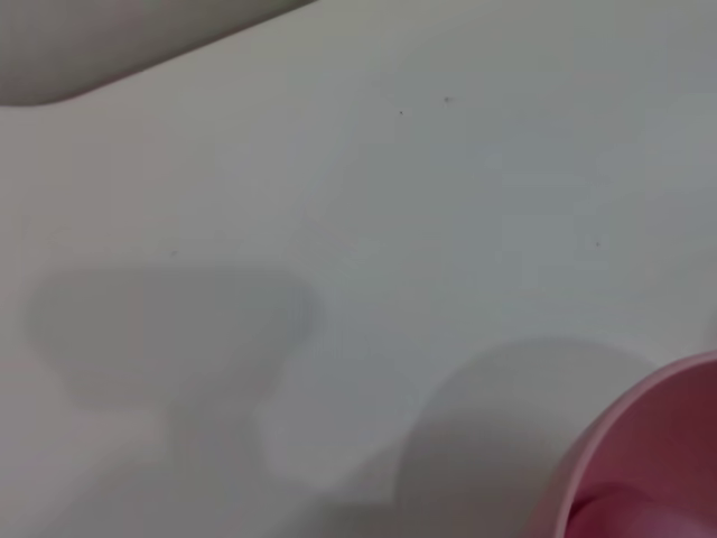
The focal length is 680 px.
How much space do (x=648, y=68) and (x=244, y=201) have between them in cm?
21.0

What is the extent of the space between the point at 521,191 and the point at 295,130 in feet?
0.333

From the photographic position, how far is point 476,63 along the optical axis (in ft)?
1.064

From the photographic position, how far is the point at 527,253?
0.285 m

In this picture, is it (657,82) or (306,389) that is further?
(657,82)

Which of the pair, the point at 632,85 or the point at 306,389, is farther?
the point at 632,85

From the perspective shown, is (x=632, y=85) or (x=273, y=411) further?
(x=632, y=85)

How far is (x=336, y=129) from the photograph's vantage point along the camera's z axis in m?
0.298

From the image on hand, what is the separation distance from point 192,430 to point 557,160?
0.193m

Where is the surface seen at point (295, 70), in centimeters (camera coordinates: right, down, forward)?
(-2.5, -9.1, 30.9)

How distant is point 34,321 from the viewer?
245mm

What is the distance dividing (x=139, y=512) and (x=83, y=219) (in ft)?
0.366

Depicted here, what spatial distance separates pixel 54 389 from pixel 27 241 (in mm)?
59

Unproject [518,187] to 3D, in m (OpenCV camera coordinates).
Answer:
(0.073, -0.037, 0.298)

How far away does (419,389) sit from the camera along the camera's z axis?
254mm

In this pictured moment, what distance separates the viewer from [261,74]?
1.004ft

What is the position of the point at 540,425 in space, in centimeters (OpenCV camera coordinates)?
(7.0, 5.7, 25.5)

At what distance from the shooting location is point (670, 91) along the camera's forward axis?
0.333 metres

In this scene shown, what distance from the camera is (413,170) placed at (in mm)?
294

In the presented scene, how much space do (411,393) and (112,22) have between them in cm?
20.5

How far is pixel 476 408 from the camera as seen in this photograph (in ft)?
0.834
